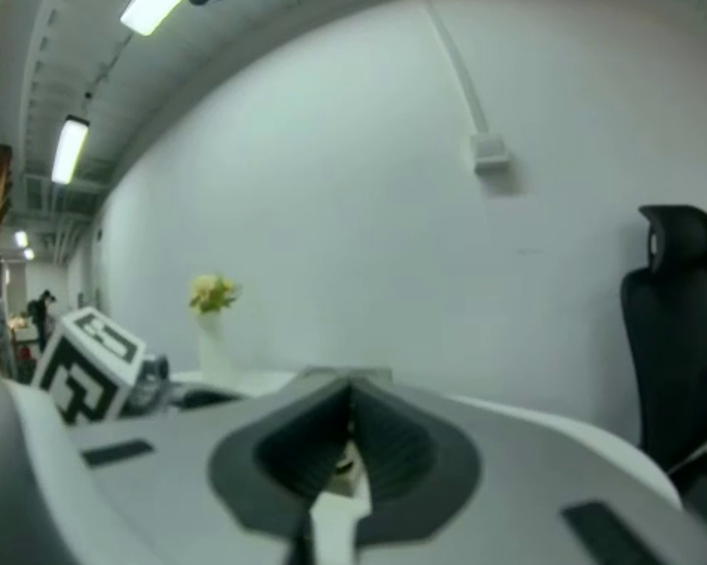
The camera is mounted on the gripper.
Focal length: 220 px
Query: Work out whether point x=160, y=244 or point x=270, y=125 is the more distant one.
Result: point x=160, y=244
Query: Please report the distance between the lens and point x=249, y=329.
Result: 79.3 centimetres
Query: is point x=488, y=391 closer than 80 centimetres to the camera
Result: yes
